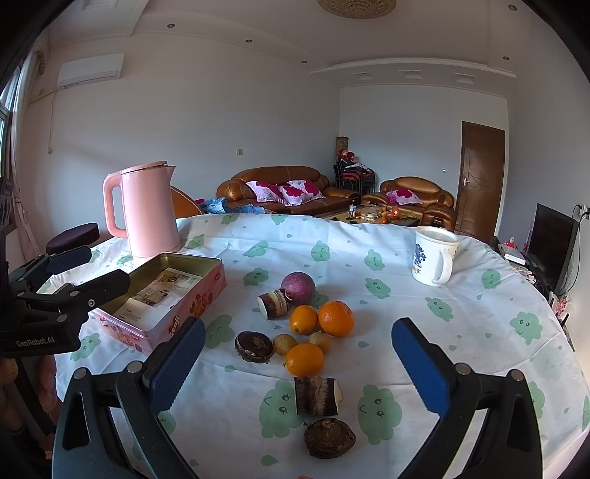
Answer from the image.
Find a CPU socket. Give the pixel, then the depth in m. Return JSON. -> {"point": null, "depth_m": null}
